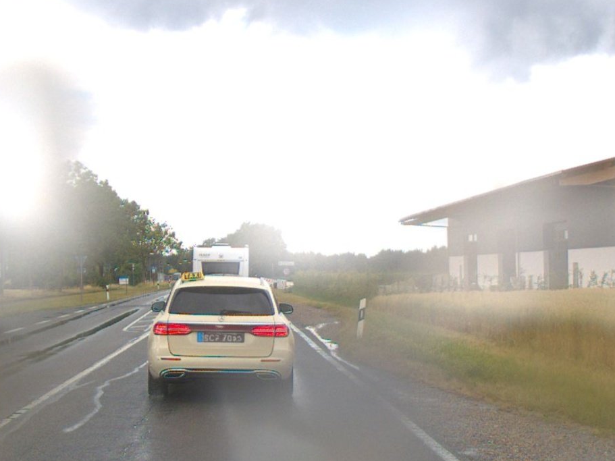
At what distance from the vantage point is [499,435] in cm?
1097

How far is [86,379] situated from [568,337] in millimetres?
11670

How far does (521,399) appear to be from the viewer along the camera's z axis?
1378 cm

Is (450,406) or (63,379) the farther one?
(63,379)

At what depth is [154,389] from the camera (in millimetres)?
12670

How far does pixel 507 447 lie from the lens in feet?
33.4

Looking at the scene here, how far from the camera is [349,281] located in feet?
230

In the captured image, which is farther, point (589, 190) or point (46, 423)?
point (589, 190)

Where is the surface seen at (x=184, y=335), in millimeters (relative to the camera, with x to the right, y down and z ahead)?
(-1424, 1166, 12556)

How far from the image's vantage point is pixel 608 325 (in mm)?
20843

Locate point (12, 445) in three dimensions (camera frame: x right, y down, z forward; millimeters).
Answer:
(-2644, 1830, 9566)

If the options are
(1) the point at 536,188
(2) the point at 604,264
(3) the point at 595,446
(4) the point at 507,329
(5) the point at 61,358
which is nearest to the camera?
(3) the point at 595,446

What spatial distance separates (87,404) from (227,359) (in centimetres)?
178

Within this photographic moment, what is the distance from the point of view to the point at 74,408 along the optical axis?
1214cm

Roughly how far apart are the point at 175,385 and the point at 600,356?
37.9ft

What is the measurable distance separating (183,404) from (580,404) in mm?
4668

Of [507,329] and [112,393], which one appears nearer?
[112,393]

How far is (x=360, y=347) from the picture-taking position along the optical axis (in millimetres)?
20765

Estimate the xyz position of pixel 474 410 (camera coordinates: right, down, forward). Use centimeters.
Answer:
(193, 200, 1277)

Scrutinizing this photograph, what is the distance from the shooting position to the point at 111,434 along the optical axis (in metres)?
10.3

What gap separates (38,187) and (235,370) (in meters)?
62.0

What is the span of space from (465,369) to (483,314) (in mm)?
14525

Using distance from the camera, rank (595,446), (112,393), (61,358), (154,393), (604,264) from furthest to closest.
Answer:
(604,264)
(61,358)
(112,393)
(154,393)
(595,446)
